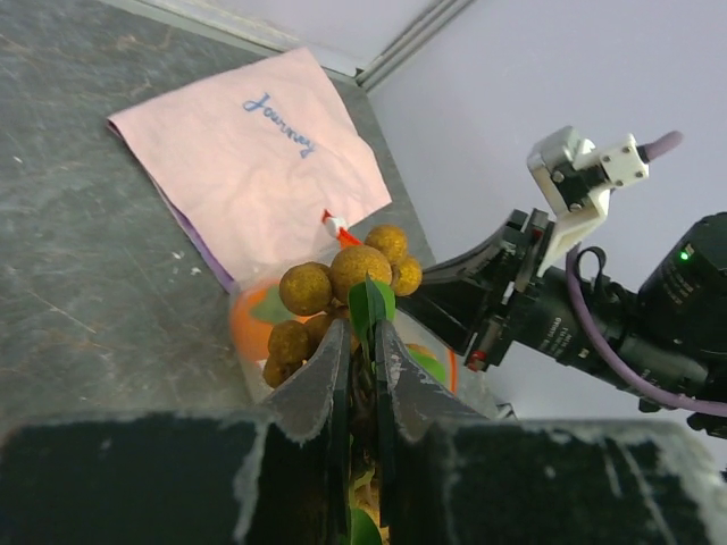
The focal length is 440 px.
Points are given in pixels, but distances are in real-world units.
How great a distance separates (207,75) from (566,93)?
561mm

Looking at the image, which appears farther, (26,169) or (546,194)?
(26,169)

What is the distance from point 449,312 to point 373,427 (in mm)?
208

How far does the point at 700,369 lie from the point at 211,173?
0.496 meters

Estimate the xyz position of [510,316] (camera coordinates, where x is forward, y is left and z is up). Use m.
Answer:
(0.269, -0.085, -0.027)

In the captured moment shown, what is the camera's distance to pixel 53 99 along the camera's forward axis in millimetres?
438

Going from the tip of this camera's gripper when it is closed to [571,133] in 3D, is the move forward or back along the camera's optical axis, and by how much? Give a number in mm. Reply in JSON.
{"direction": "forward", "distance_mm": 88}

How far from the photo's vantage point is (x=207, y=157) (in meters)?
0.524

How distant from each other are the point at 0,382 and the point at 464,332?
1.135 feet

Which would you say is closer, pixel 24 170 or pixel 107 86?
pixel 24 170

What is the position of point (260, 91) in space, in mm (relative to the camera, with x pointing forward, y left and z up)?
(623, 155, 255)

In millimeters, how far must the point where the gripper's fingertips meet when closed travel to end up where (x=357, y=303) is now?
9

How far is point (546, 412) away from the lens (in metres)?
0.818

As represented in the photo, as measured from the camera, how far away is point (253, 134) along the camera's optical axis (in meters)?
0.584

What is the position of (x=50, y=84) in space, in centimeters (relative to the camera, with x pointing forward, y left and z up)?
(44.0, 32.1, 18.8)

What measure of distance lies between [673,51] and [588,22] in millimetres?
134

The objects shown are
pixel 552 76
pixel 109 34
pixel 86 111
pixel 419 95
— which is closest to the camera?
pixel 86 111

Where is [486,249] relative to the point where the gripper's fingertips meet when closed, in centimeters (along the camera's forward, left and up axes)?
(13.7, -7.7, 3.4)

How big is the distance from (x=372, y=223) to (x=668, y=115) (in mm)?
476

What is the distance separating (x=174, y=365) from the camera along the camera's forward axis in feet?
1.400

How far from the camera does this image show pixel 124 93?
1.633ft

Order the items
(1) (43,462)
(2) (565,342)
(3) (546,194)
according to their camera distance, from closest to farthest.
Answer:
(1) (43,462)
(3) (546,194)
(2) (565,342)

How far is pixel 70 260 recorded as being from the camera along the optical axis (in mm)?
394

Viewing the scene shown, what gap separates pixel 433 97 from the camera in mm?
864

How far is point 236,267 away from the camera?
51.7 cm

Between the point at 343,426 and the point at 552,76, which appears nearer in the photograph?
the point at 343,426

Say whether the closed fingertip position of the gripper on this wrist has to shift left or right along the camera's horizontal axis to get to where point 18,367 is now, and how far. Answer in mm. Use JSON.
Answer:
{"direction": "left", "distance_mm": 270}
